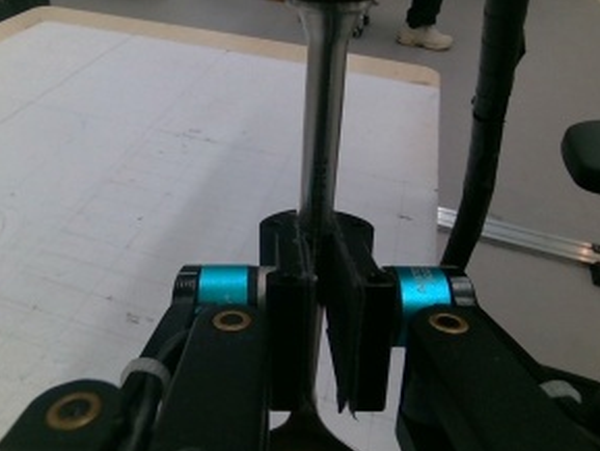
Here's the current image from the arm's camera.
Measured from the camera, the spot at [5, 196] is 12 inches away.
The 3D distance between the spot at [115, 96] and the spot at [210, 52] comes to 6 inches.
The distance between the lens and the spot at [28, 285] is 10 inches.
